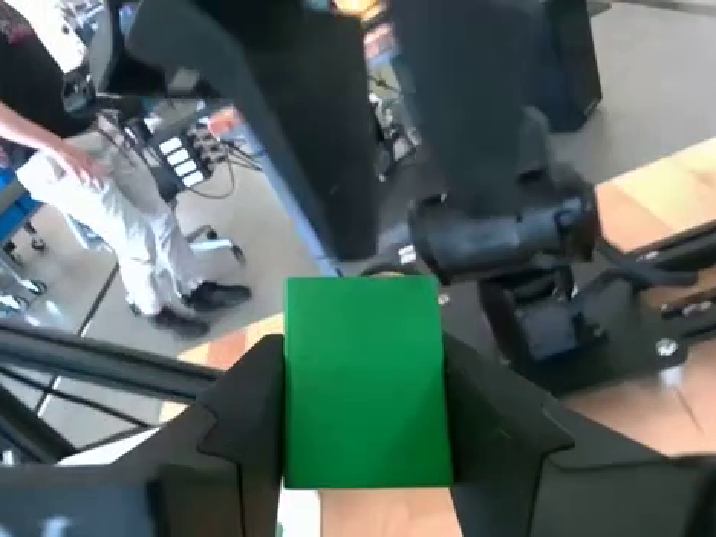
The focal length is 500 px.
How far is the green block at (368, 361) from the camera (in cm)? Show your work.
Actual size ≈ 3.9 cm
Edges: (368, 279), (368, 487)
Apparent size = 487 - 279 = 208 px
Depth = focal length * actual size / apparent size = 500 * 3.9 / 208 = 9.4 cm
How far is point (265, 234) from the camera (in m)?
2.481
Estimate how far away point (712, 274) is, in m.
0.310
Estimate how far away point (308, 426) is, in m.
0.091
